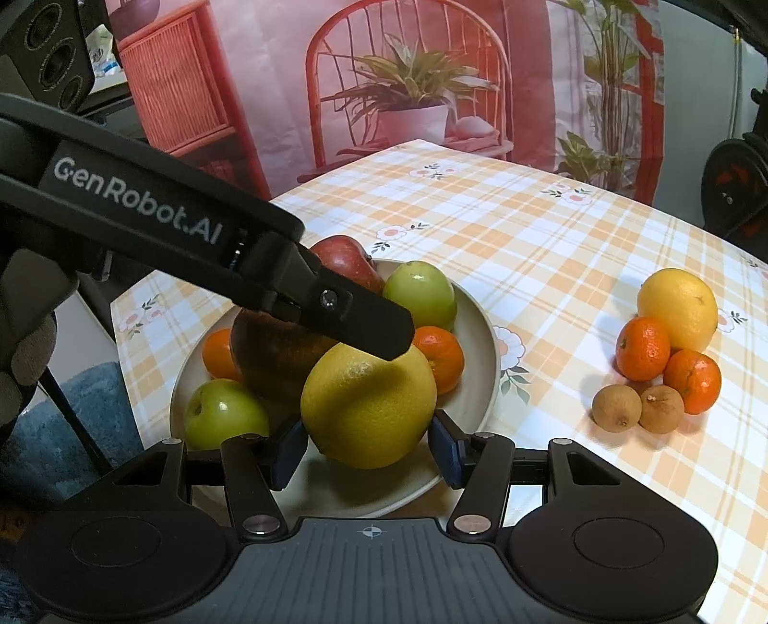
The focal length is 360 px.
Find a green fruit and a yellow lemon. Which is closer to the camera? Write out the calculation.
Green fruit: pixel (417, 284), depth: about 20.0 cm
Yellow lemon: pixel (366, 408), depth: about 11.9 cm
Depths: 11.9 < 20.0
Closer: yellow lemon
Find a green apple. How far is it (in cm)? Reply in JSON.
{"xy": [222, 410], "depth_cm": 16.0}
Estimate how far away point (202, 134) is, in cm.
55.7
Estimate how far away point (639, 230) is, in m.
0.29
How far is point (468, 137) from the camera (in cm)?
63.9
